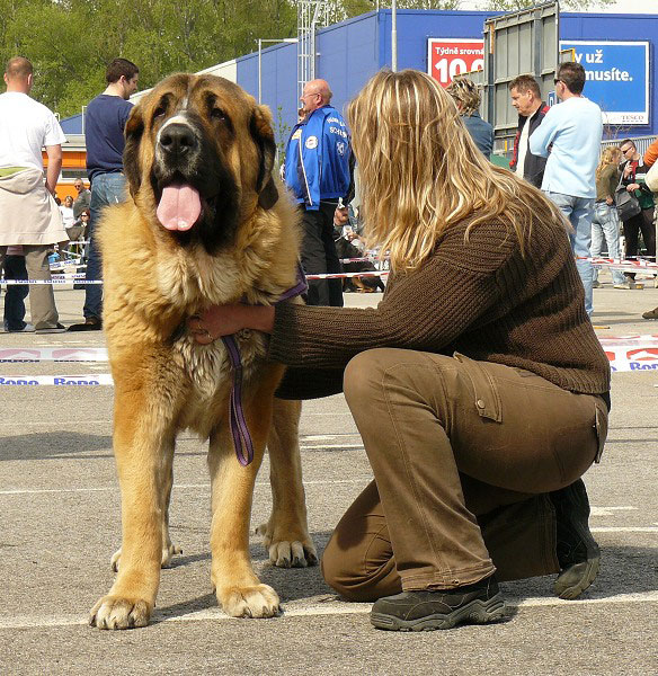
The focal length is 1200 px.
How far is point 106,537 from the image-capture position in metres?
4.08

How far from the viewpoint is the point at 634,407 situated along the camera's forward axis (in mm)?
7039

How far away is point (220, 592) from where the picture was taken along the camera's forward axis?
3.23 metres

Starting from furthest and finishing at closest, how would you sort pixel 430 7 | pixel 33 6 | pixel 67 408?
1. pixel 33 6
2. pixel 430 7
3. pixel 67 408

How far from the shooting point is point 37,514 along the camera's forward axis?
4457 mm

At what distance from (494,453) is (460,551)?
0.90 ft

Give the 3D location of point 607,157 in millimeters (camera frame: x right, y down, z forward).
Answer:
(3957, -2566, 17094)

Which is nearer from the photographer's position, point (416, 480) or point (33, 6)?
point (416, 480)

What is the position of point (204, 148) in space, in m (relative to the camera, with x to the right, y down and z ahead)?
(-0.34, -0.52, 3.30)

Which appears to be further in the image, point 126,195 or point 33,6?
point 33,6

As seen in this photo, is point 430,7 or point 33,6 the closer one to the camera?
point 430,7

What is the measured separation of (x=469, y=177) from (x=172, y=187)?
820mm

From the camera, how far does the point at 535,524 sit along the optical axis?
3.39 m

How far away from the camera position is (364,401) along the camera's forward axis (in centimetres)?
310

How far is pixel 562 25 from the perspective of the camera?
128 feet

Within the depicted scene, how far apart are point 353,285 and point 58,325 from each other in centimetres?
724

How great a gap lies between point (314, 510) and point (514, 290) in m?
1.62

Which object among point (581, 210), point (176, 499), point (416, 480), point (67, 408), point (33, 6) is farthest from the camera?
point (33, 6)

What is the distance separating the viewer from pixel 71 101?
72875 mm

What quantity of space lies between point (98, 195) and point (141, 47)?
59.7 metres

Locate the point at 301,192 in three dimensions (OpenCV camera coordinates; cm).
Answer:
(-21, -111, 915)

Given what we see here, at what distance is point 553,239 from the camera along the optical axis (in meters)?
3.29

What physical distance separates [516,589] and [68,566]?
4.50 feet
